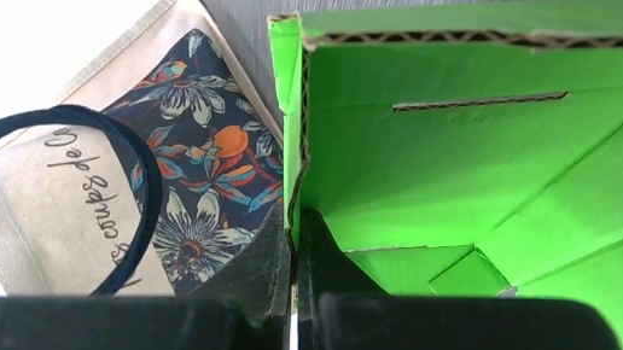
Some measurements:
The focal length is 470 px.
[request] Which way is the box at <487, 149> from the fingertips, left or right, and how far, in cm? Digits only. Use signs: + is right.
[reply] +5.1
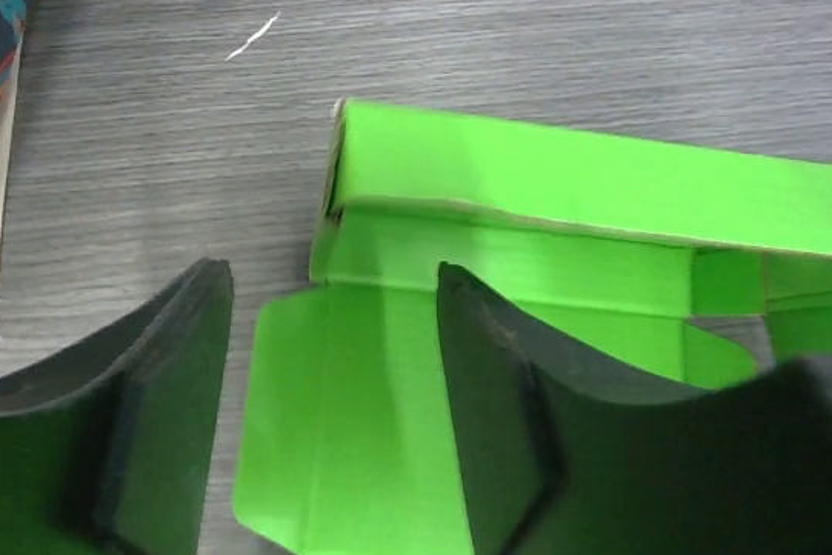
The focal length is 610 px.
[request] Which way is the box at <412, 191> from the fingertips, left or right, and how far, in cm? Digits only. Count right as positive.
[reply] +1.5
